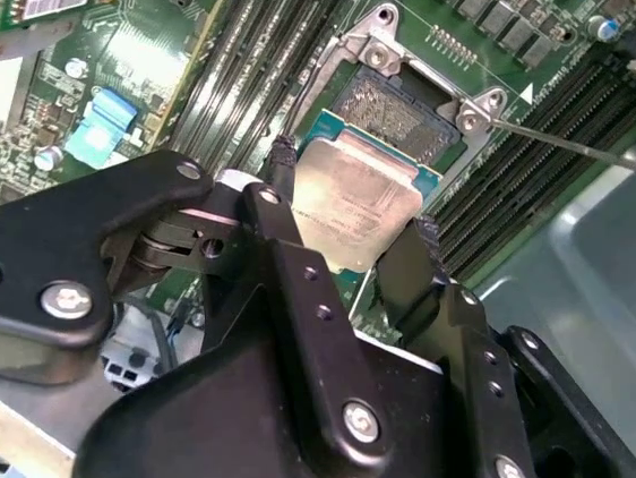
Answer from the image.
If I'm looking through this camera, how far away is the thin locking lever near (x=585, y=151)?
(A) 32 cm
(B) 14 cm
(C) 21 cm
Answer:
B
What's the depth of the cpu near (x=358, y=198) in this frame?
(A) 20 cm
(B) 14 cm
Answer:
B
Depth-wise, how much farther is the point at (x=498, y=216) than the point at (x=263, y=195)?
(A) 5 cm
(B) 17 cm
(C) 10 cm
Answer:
C
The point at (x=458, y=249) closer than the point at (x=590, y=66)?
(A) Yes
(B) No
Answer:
B
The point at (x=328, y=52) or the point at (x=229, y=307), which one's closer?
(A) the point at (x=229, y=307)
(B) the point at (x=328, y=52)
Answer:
A
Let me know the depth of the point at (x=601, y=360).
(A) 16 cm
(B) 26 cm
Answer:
A
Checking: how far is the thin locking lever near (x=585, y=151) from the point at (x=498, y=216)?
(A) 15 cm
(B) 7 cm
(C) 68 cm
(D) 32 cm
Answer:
B
